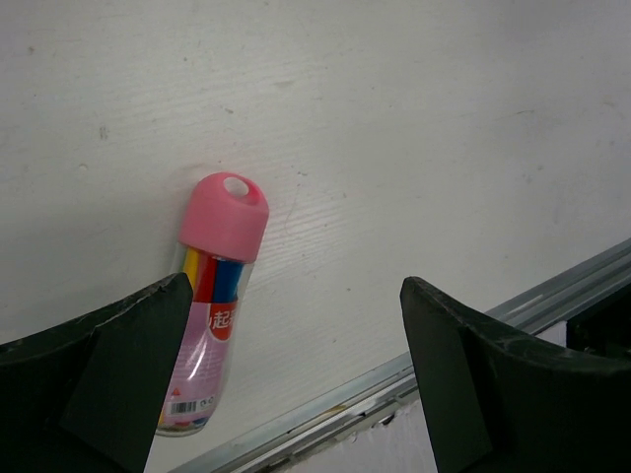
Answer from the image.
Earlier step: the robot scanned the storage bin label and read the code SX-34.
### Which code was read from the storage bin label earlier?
SX-34

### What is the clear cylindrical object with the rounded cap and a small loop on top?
A tube of colored pens

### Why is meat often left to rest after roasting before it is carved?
Resting helps the meat hold on to its juices when it is cut.

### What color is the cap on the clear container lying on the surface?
Pink

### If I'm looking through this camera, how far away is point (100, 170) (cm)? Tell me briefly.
Maybe 19.8 cm.

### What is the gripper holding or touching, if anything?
The gripper does not appear to be holding anything.

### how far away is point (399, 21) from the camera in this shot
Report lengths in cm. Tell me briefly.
About 25.2 cm.

